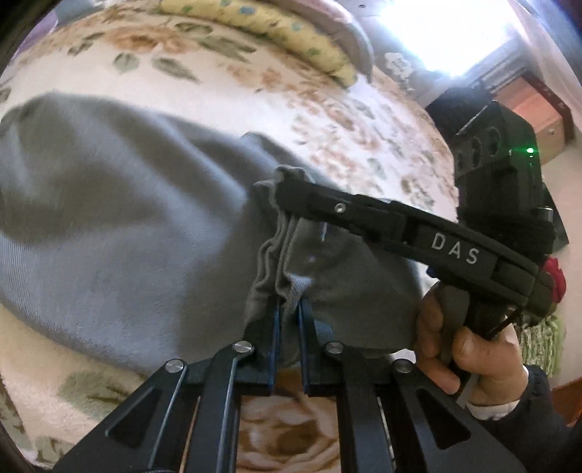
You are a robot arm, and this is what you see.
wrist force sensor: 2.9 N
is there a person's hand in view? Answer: yes, on the right side
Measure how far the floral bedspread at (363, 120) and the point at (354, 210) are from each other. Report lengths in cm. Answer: 38.6 cm
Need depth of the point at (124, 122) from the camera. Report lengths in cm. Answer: 10.2 cm
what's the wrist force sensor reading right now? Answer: 2.9 N
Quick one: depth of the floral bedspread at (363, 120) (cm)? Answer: 38.0 cm
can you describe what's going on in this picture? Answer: a hand is holding a black gripper tool over a bed, and its jaws are closed on some bunched-up grey fabric. more of the grey fabric is spread out over the patterned bedding. there's a bright light at the top of the view.
